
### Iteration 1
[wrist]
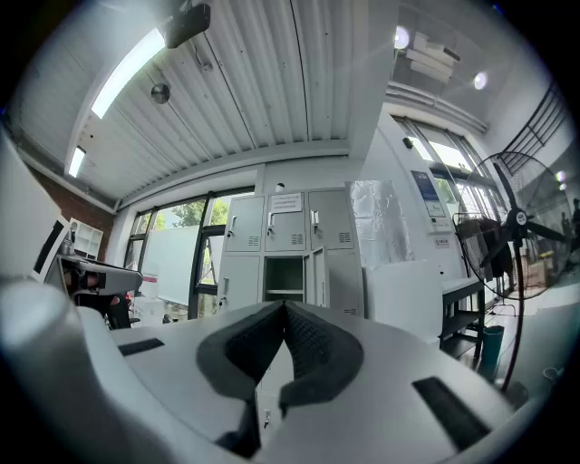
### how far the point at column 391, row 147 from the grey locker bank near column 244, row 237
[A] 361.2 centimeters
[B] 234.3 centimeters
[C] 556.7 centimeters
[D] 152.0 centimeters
[B] 234.3 centimeters

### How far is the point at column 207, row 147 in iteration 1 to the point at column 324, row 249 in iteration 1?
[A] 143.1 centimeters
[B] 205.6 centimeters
[B] 205.6 centimeters

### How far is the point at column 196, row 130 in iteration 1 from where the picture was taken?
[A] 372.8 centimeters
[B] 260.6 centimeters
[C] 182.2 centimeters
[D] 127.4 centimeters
[D] 127.4 centimeters


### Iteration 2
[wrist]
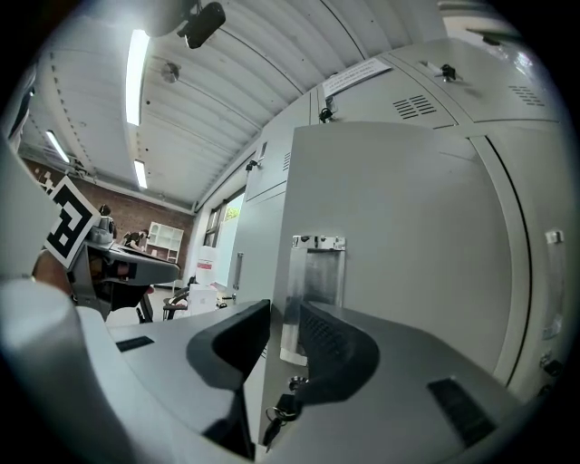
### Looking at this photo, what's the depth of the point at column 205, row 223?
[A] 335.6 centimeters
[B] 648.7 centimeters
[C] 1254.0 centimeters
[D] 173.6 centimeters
[A] 335.6 centimeters

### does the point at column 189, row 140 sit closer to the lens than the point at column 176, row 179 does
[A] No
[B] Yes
[B] Yes

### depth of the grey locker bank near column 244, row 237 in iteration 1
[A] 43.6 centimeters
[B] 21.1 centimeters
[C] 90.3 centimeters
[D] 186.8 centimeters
[C] 90.3 centimeters

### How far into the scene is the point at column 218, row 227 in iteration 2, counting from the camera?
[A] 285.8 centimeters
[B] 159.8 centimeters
[A] 285.8 centimeters

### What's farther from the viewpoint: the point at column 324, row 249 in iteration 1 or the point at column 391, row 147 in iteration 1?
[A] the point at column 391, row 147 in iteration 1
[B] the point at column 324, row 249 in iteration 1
[A] the point at column 391, row 147 in iteration 1

